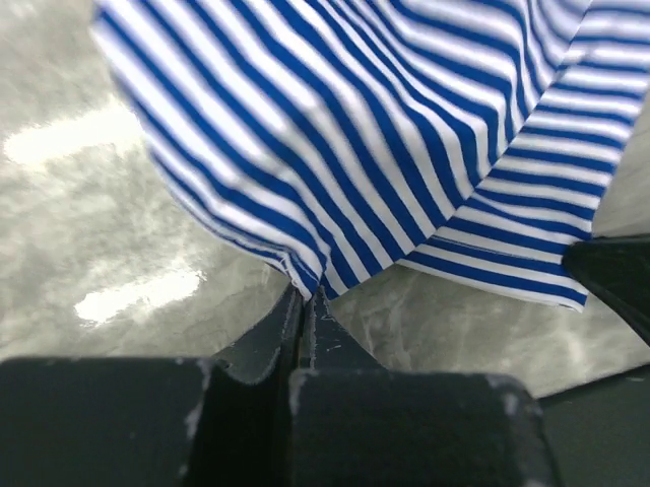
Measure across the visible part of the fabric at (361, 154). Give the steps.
Physical size ~ 18.3 cm
Opposite edges: (151, 154), (621, 154)
Size in pixels = 621 - 151 = 470 px
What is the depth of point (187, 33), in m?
0.130
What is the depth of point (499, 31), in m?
0.138
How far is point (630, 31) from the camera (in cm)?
15.0
